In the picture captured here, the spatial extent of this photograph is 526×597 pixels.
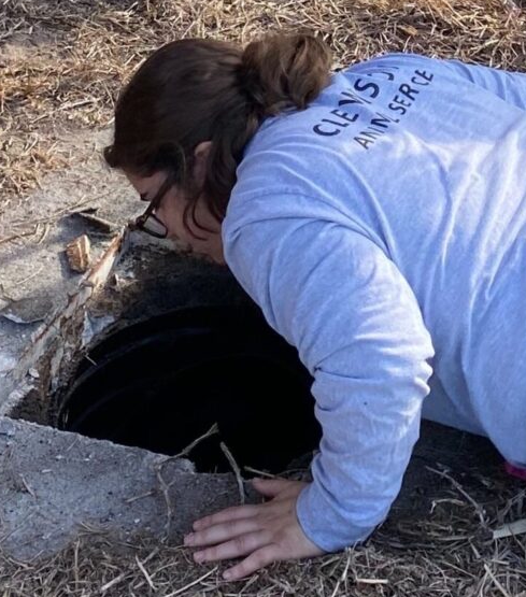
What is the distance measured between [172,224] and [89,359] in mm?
838

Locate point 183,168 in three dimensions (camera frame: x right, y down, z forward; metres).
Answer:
(-0.14, -0.23, 2.04)

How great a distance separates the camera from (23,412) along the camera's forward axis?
2604 millimetres

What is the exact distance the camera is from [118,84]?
3.43 meters

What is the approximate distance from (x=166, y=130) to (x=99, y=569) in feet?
2.67

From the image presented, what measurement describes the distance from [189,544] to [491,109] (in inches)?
39.4

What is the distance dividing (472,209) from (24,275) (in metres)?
1.27

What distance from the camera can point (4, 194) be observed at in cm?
304

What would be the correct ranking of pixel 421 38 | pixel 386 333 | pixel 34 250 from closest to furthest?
pixel 386 333 < pixel 34 250 < pixel 421 38

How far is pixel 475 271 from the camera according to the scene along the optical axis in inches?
77.4

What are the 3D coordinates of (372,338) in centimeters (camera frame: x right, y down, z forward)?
(17, 6, 182)

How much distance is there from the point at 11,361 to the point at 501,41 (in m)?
1.88

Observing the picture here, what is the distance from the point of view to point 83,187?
308 cm

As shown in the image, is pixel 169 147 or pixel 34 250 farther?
pixel 34 250

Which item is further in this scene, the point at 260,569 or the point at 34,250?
the point at 34,250

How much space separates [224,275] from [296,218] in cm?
122

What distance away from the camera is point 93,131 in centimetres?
328

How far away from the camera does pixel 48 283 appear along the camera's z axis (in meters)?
2.79

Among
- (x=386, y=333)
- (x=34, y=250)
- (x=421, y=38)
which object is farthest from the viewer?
(x=421, y=38)

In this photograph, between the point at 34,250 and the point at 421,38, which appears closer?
the point at 34,250

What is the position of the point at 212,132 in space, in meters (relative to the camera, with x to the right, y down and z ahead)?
(-0.09, -0.29, 2.03)

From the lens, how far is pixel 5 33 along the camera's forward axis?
3.64 meters

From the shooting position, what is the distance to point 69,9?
3.77 metres
